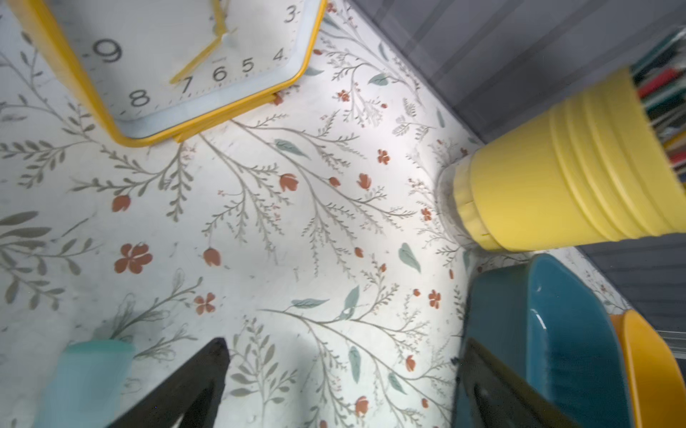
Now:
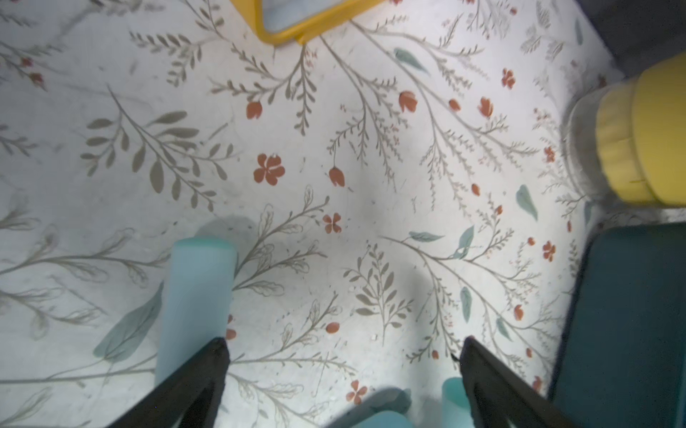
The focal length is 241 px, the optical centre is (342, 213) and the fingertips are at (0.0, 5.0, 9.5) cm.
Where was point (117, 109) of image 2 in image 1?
out of view
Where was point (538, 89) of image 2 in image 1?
[411, 163]
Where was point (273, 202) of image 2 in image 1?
[135, 291]
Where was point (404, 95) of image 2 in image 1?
[285, 177]
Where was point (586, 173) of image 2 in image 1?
[459, 227]
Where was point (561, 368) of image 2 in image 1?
[456, 412]
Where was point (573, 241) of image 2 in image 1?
[456, 287]
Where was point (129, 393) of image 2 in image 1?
out of view
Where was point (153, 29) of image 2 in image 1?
[9, 137]
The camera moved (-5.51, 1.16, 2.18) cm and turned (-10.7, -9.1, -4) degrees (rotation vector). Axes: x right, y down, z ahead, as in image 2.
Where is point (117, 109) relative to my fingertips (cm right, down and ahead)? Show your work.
Match in image 1: out of view, so can't triangulate
Estimated depth ≈ 11.1 cm
Right of the camera ≈ -10.4 cm
Down from the camera ≈ -4.5 cm
Offset = (right, down, depth) − fingertips = (-10.4, -4.5, 11.1) − (0.0, 5.0, 9.5) = (-10.4, -9.5, 1.6) cm
Between the fingers? no
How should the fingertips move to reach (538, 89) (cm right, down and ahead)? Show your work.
Match in image 1: (411, 163)
Lens distortion: small
With the camera's turn undone = (411, 163) rotated by (10.7, 9.1, 4) degrees = (466, 116)
Parallax in x = 466 − 538 = -72 px
Pixels from centre = 466 − 342 = 124 px
Depth = (focal length × move right − pixels from centre × move ahead) ÷ parallax = (241 × (-5.51) − 124 × 2.18) ÷ (-72) = (-1327.91 − 270.32) ÷ (-72) = -1598.23 ÷ (-72) = 22.2 cm
Right of the camera ≈ 18.1 cm
Down from the camera ≈ -10.8 cm
Offset = (right, down, depth) − fingertips = (18.1, -10.8, 22.2) − (0.0, 5.0, 9.5) = (18.1, -15.8, 12.7) cm
Between the fingers? no
